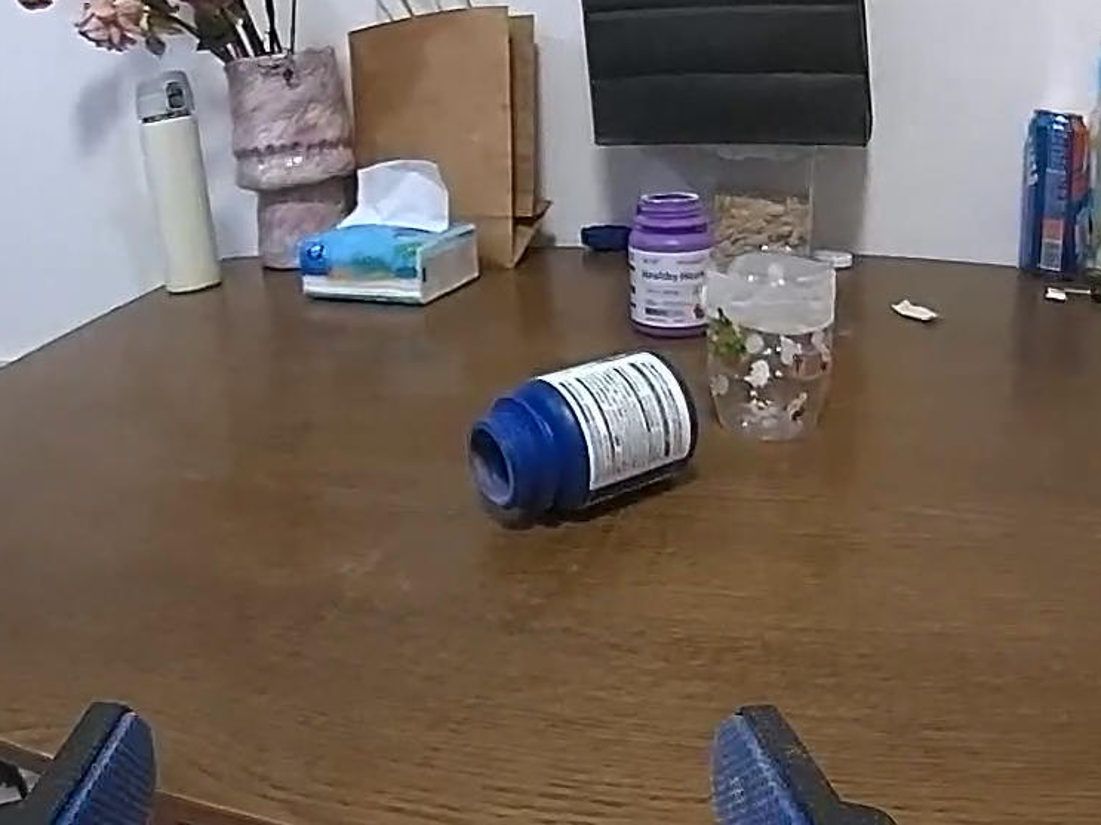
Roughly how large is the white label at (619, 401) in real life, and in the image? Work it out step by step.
Actual size ≈ 5.5 cm
Endpoints: (604, 360), (647, 472)
Size in pixels = √((647 − 604)² + (472 − 360)²) = 120 px
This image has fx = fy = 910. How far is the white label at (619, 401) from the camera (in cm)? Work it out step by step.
Distance = focal length × actual size / size in pixels = 910 × 5.5 / 120 = 41.7 cm
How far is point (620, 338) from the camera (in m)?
0.66
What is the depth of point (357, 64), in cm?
92.7
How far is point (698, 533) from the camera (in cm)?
39.8
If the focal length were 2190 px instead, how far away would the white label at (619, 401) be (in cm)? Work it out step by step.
Distance = focal length × actual size / size in pixels = 2190 × 5.5 / 120 = 100.4 cm
